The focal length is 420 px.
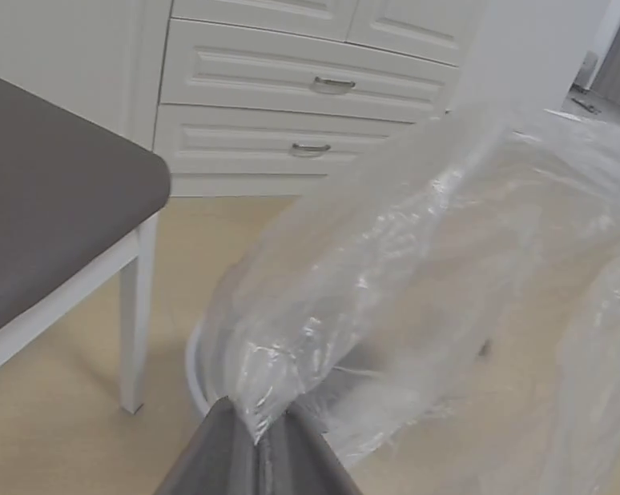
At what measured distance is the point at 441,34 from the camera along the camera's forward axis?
958mm

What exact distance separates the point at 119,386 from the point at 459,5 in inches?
43.71

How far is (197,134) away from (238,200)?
23.1 cm

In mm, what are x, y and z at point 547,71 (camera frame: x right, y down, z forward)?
(1379, -948, 2082)

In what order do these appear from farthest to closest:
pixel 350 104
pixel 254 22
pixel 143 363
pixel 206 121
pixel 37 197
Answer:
pixel 350 104, pixel 206 121, pixel 254 22, pixel 143 363, pixel 37 197

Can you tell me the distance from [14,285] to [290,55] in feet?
2.545

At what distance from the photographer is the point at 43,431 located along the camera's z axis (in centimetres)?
50.6

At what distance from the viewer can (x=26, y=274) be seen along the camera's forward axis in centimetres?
21.1

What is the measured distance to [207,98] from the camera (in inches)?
32.48

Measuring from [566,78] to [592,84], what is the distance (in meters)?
4.605

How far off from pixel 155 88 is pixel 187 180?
0.260 m

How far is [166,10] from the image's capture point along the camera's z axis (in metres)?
0.658

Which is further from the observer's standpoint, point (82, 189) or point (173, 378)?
point (173, 378)

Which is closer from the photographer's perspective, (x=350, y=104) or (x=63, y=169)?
(x=63, y=169)

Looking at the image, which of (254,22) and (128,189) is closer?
(128,189)

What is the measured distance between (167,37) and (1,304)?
26.36 inches

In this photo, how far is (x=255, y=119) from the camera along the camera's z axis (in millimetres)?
918

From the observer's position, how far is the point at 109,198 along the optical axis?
0.278m

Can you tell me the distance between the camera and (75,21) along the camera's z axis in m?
0.599

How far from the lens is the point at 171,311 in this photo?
2.452 ft

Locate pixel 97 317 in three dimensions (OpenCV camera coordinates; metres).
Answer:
(-0.371, 0.133, 0.677)

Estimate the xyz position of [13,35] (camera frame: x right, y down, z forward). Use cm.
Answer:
(-52.6, -36.9, 56.2)

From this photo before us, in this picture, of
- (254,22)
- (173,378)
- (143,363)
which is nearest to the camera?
(143,363)
